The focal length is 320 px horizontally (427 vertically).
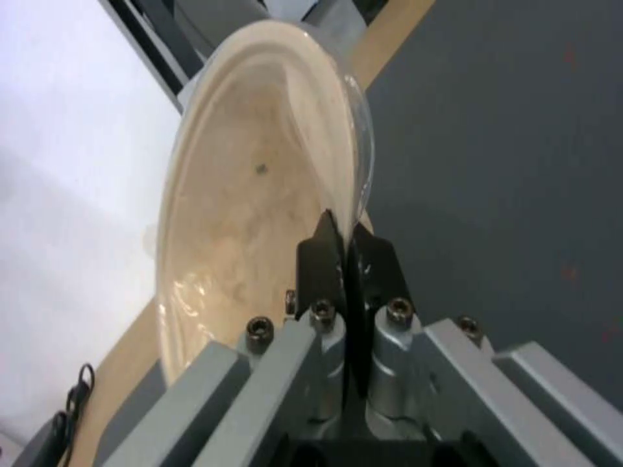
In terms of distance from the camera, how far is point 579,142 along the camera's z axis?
160 mm

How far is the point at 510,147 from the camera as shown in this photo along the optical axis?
0.621ft

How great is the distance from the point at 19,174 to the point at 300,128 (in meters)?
0.60

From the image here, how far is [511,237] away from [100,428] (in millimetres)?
456

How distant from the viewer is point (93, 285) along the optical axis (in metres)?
0.57

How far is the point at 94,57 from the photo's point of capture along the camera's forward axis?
531 millimetres

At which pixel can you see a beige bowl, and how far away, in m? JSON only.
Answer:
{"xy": [246, 194], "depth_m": 0.190}

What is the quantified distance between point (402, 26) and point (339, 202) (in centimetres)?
46.9

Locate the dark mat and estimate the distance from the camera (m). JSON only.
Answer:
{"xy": [507, 163], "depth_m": 0.184}

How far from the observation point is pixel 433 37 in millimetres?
381

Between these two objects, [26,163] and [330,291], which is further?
[26,163]

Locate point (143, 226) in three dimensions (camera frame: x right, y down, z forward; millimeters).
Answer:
(-313, -15, 590)

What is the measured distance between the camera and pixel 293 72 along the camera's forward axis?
146 mm

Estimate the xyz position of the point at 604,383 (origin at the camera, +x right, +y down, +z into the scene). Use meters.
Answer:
(0.095, 0.036, 0.102)

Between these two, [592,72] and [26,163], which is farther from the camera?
[26,163]

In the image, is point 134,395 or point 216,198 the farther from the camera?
point 134,395

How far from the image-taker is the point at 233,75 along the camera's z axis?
162 mm

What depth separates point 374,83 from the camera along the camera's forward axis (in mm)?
423

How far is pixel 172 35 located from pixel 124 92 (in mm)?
194
